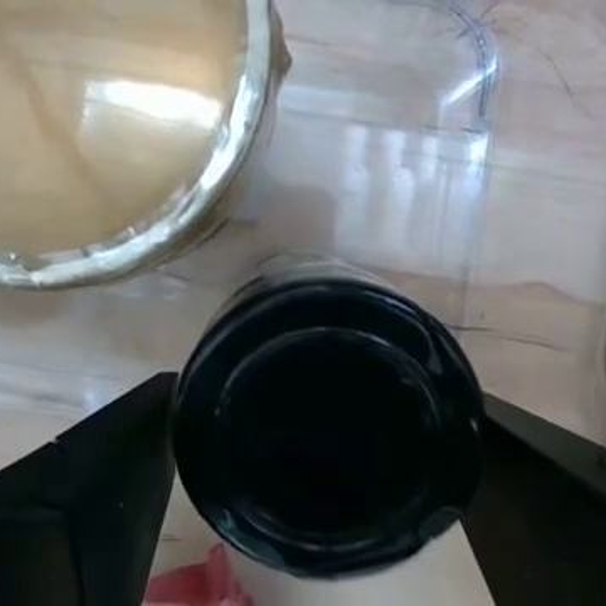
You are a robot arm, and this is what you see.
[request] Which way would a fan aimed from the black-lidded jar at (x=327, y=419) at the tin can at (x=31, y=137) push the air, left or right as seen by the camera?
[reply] Left
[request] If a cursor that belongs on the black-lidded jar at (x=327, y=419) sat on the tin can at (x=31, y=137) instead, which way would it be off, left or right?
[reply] Left
